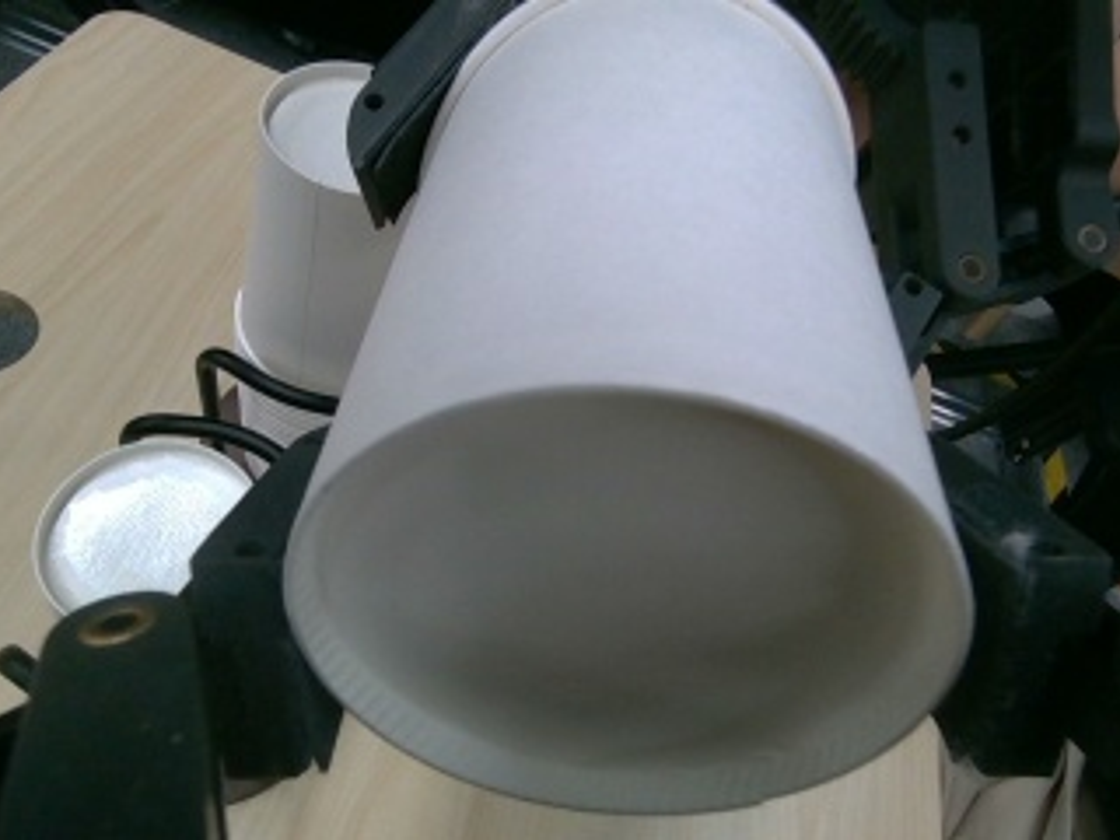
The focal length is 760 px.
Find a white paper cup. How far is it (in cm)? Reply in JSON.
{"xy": [628, 600], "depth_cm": 7.7}
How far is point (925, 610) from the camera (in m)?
0.068
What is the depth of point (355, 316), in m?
0.231
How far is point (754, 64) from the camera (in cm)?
8.9
